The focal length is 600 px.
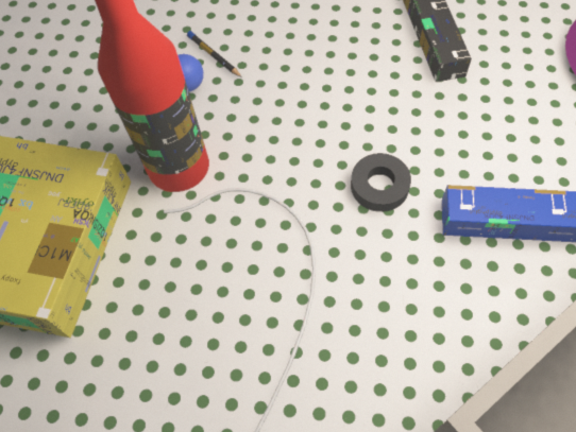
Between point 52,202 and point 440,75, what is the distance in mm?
493

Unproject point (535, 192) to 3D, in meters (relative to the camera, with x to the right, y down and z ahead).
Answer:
(0.273, -0.026, 0.656)

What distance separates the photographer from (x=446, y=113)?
0.758 meters

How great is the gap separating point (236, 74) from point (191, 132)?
0.177 m

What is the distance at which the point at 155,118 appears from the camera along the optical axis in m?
0.597

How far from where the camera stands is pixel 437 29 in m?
0.777

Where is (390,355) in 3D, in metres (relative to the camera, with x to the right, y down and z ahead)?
(0.106, 0.144, 0.618)

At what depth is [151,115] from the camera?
591mm

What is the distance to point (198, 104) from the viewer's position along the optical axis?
783 millimetres

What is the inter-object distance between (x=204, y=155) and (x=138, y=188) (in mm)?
91

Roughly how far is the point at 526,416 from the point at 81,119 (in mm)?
625

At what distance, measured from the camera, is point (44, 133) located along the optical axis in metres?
0.773

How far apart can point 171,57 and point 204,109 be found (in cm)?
21.3

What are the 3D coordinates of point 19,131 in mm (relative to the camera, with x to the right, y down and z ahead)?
(-342, -108, 777)

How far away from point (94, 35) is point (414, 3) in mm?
446

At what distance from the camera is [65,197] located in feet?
2.142

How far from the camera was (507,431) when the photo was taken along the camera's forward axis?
1.885 ft

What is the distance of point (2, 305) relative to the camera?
59.9 cm
